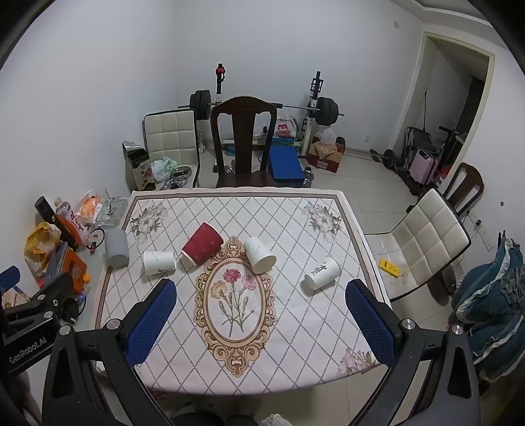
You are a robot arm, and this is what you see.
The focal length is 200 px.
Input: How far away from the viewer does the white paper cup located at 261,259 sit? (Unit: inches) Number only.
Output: 20.7
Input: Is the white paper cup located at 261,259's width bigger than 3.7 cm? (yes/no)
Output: Yes
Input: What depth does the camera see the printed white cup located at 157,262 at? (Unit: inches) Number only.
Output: 19.7
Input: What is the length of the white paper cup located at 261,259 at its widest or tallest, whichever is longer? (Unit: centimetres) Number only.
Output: 10.4
